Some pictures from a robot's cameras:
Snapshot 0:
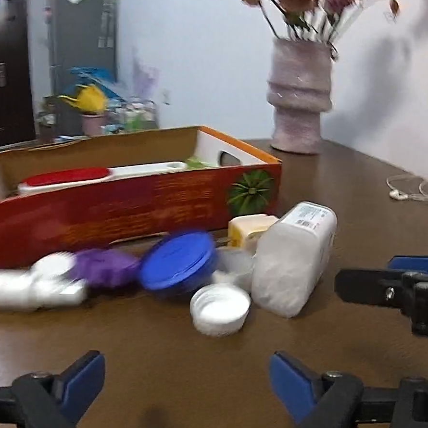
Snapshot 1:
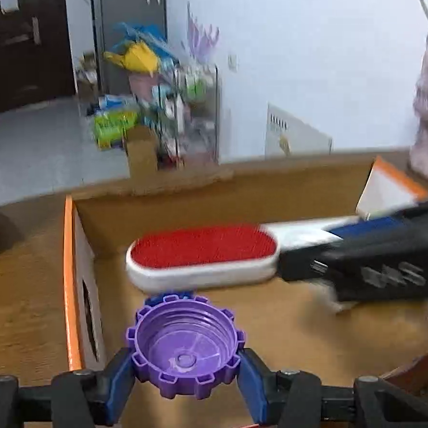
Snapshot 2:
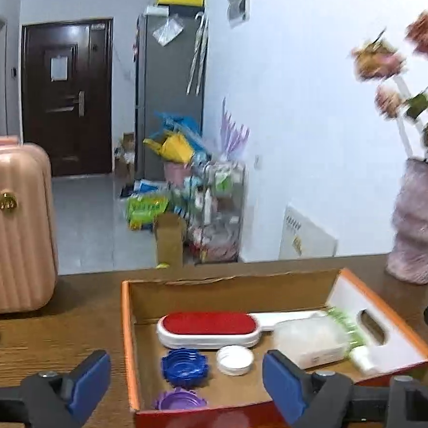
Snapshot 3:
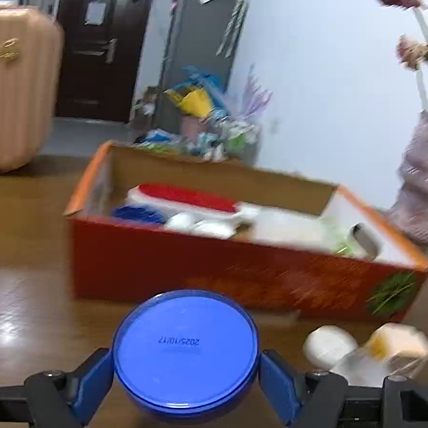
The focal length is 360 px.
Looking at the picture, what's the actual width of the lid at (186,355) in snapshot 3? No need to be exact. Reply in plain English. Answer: I'd put it at 6 centimetres.
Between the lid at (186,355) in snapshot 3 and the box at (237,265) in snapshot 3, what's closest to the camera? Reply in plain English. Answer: The lid is in front.
